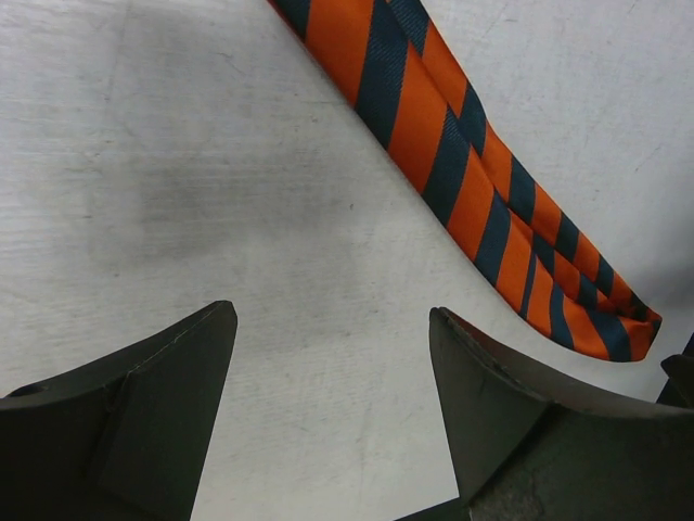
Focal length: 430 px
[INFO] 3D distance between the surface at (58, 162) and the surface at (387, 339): 0.182 m.
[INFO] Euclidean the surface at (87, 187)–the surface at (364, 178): 0.114 m.
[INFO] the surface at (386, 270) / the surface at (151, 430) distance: 0.158 m.
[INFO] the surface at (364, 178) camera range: 0.200 m.
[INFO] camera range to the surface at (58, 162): 0.150 m.
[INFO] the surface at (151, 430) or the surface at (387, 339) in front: The surface at (151, 430).
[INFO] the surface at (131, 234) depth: 0.170 m.
